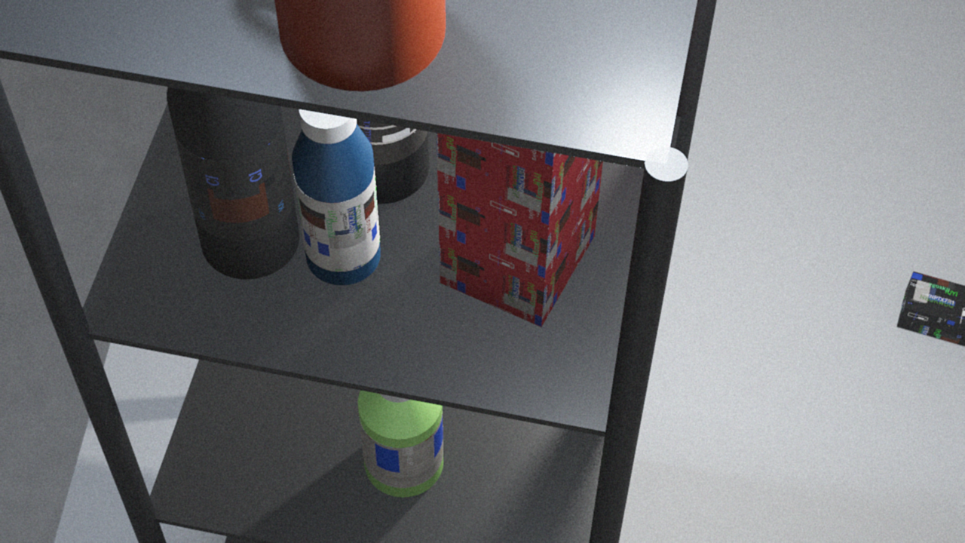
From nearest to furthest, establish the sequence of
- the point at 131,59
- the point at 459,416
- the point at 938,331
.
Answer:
the point at 131,59
the point at 459,416
the point at 938,331

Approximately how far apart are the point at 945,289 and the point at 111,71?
1.008m

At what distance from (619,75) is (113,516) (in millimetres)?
857

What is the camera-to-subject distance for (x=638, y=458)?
1484 millimetres

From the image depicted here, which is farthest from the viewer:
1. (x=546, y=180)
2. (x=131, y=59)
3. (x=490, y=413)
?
(x=490, y=413)

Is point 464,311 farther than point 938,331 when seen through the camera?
No

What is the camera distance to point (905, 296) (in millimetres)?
1561

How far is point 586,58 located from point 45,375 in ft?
6.051

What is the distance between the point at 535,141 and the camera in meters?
0.726

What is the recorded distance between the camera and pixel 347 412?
1.218 m

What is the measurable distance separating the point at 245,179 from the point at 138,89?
6.297 feet

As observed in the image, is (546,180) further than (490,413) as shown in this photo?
No

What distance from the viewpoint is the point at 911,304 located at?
60.52 inches

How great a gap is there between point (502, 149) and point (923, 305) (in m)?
0.805

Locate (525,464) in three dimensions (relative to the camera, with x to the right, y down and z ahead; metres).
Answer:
(0.032, 0.141, 1.194)

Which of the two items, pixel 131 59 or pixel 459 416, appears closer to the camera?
pixel 131 59

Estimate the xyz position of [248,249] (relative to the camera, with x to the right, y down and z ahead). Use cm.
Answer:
(-13.7, -1.3, 95.8)

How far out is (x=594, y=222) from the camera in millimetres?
986

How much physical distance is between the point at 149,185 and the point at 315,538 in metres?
0.293

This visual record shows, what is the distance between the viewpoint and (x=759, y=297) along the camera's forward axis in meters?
1.583

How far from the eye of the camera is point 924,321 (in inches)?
60.75

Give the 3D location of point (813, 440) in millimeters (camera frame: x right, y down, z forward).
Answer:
(302, 154, 1496)

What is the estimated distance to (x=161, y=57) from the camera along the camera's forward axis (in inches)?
29.60
